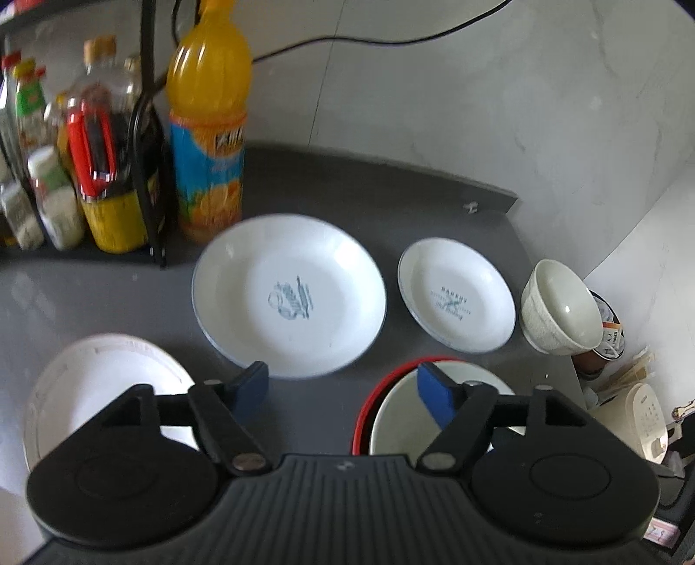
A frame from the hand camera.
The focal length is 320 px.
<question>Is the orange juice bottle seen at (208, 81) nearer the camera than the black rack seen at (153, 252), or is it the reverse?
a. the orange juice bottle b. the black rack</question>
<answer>a</answer>
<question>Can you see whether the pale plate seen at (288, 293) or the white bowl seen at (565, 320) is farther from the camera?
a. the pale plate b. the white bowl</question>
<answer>b</answer>
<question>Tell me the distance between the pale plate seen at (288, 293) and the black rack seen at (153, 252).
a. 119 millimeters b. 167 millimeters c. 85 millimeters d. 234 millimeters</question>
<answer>b</answer>
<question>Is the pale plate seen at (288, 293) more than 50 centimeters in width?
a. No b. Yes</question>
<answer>a</answer>
